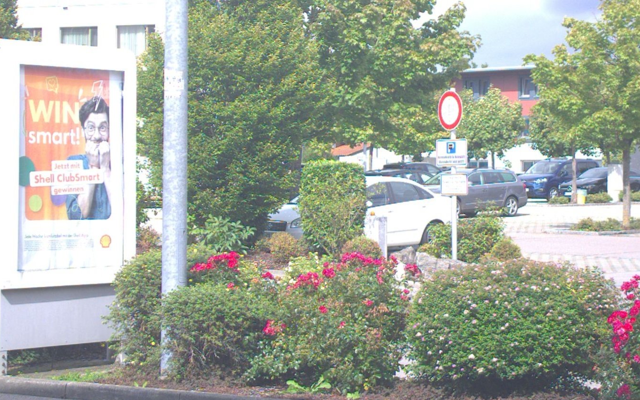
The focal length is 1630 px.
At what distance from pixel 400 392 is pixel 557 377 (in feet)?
3.58

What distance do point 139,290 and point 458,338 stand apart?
329 centimetres

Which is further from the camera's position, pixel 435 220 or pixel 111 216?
pixel 435 220

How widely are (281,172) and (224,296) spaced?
15066mm

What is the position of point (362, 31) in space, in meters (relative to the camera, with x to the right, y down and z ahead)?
(0.79, -3.15, 30.59)

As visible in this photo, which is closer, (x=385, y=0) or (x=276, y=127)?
(x=276, y=127)

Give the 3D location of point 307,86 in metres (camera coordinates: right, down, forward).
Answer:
(-0.20, -1.84, 26.40)

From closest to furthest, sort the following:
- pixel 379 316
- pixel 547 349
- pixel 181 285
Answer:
pixel 547 349 → pixel 379 316 → pixel 181 285

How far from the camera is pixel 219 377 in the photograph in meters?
11.7

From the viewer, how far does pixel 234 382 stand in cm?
1166

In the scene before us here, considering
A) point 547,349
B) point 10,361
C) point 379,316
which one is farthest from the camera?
point 10,361

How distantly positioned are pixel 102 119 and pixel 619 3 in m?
27.0

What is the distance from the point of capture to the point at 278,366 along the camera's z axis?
11607 mm

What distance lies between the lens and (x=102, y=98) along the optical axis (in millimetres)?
13640

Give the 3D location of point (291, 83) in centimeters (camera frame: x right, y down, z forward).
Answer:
(-47, -191, 2689)

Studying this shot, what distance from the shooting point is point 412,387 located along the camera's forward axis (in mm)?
10857

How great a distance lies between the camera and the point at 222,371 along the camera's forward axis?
11.7 meters

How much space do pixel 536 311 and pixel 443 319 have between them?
0.62 meters

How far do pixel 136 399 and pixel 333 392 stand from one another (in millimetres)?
1353

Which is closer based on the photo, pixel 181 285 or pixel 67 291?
pixel 181 285

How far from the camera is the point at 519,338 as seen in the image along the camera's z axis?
10174 mm

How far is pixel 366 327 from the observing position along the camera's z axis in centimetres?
1105

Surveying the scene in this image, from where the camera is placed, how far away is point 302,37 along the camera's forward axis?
27.1 metres
